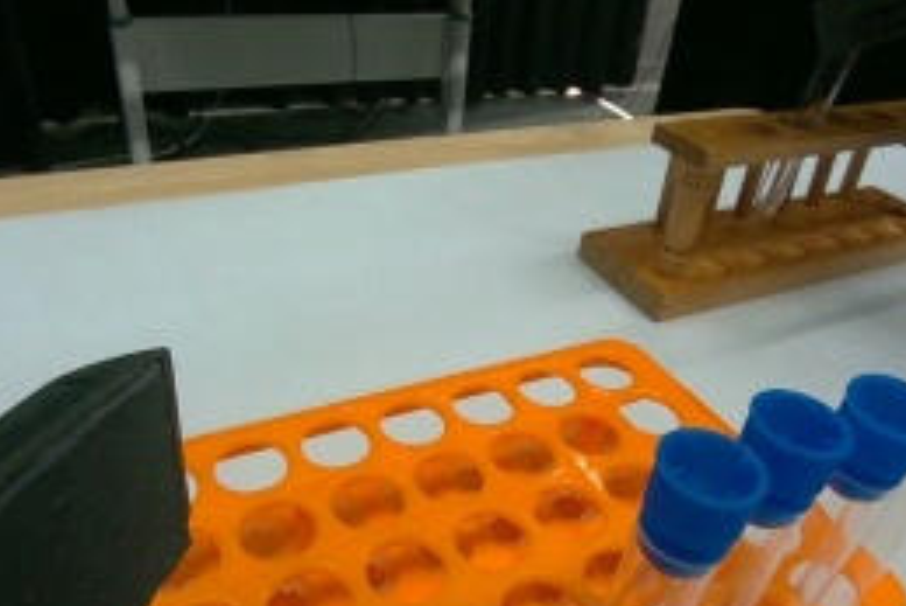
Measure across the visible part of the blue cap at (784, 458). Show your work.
Real size: about 1.4 cm
Opposite edges: (745, 429), (820, 486)
Apparent size = sqrt((820 - 745)^2 + (486 - 429)^2) = 94 px
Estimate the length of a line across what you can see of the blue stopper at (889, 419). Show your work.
Real size: about 2.0 cm
Opposite edges: (883, 494), (893, 379)
Apparent size = sqrt((893 - 883)^2 + (494 - 379)^2) = 115 px
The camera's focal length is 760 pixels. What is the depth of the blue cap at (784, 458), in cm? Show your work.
Distance from the camera = focal length * real size / apparent size = 760 * 1.4 / 94 = 11.3 cm
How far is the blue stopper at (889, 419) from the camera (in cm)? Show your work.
Distance from the camera = focal length * real size / apparent size = 760 * 2.0 / 115 = 13.2 cm
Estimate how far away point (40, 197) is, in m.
0.435
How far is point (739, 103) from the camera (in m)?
1.449
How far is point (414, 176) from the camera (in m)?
0.467
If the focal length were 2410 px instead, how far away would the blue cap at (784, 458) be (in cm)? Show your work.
Distance from the camera = focal length * real size / apparent size = 2410 * 1.4 / 94 = 35.9 cm
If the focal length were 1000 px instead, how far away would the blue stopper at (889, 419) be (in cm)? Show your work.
Distance from the camera = focal length * real size / apparent size = 1000 * 2.0 / 115 = 17.4 cm
